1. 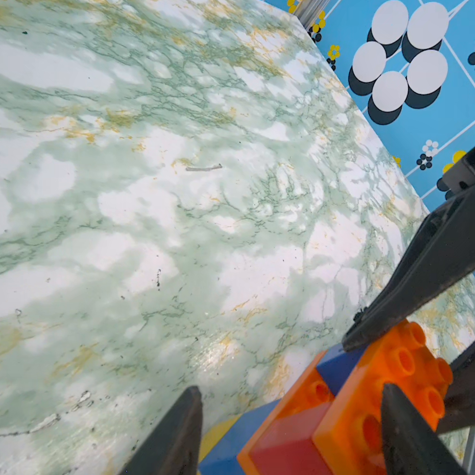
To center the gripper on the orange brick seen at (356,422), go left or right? Right
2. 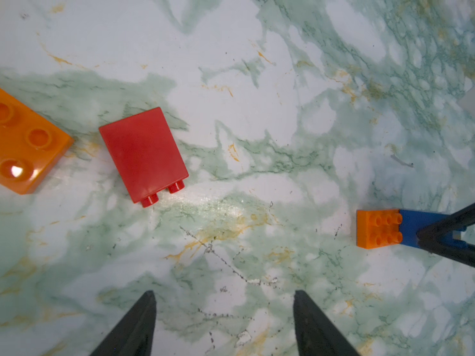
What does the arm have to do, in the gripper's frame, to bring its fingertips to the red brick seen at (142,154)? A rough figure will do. 2 inches to the left / 2 inches up / 2 inches forward
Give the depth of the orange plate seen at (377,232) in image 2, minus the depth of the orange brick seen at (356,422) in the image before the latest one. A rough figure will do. 4 inches
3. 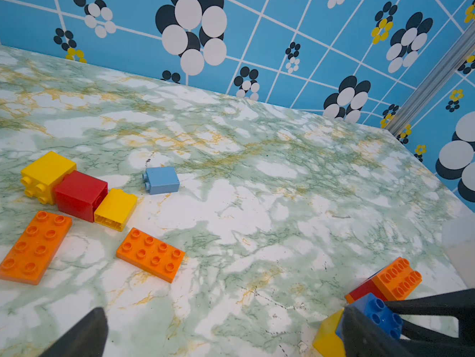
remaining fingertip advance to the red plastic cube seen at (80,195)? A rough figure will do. 6 inches
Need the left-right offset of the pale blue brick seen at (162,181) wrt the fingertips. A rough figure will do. 3 inches to the left
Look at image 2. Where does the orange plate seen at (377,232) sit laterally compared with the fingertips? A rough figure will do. 6 inches to the right
